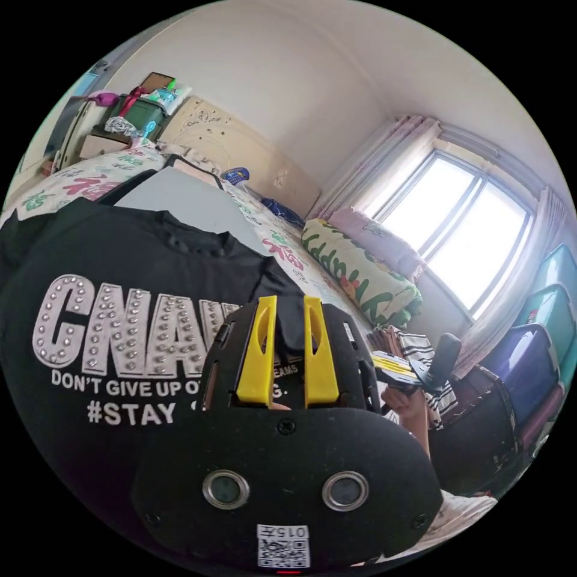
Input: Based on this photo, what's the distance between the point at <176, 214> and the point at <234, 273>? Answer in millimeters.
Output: The distance is about 256 millimeters.
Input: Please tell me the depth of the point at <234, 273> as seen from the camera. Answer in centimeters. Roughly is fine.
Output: 34 centimeters or so.
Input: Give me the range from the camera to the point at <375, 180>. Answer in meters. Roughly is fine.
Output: 1.53 meters.
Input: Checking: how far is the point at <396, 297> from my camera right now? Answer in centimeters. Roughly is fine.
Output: 79 centimeters.
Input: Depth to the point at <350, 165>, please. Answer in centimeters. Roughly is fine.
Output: Depth: 185 centimeters.
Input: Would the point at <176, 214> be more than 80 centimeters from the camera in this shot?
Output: No
